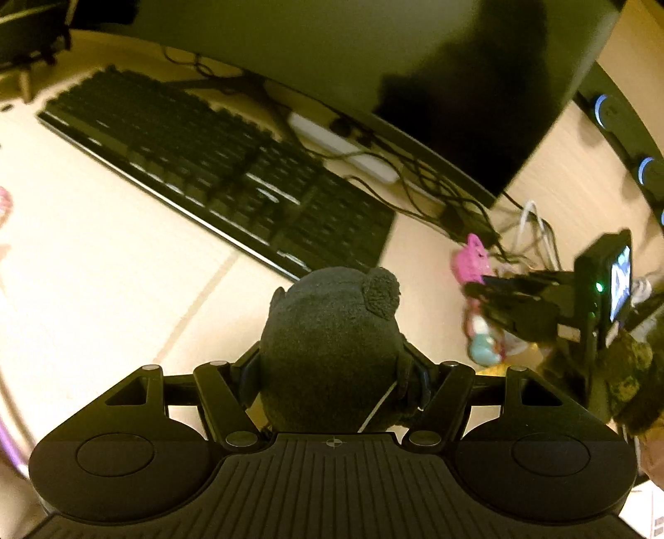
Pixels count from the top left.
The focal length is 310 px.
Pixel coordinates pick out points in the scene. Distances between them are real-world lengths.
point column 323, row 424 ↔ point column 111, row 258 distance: 19.0 cm
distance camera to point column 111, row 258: 18.6 cm
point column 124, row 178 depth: 23.2 cm
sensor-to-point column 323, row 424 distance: 10.6 cm
